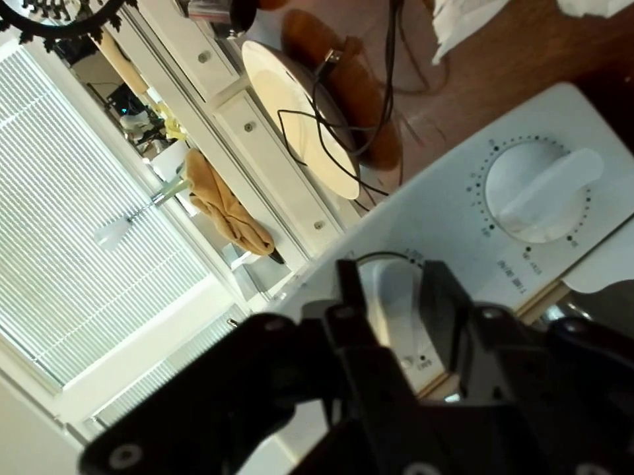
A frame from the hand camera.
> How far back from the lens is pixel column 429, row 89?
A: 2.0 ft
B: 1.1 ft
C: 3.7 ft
B
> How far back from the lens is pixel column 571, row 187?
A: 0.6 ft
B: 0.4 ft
A
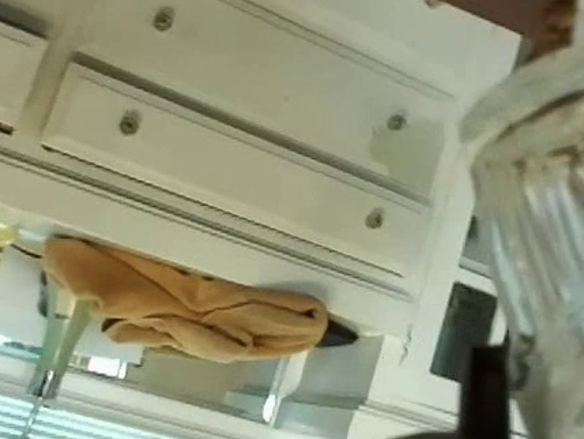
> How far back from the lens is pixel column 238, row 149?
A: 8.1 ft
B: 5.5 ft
B
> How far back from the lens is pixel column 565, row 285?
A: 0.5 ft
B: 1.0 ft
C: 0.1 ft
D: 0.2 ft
A
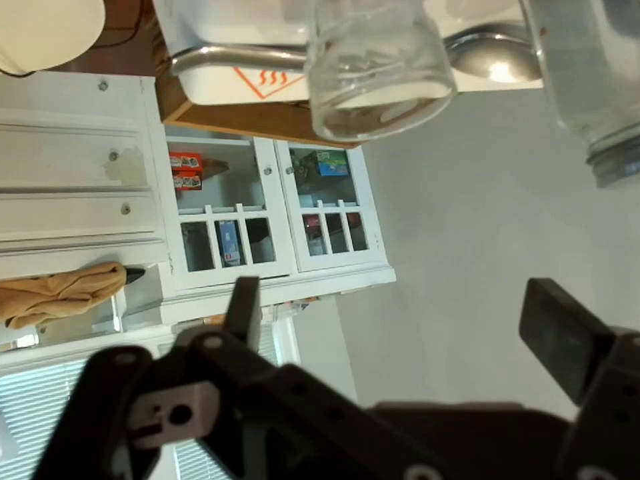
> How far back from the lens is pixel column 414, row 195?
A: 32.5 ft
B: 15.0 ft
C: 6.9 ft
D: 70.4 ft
C
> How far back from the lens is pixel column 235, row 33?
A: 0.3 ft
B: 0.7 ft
B
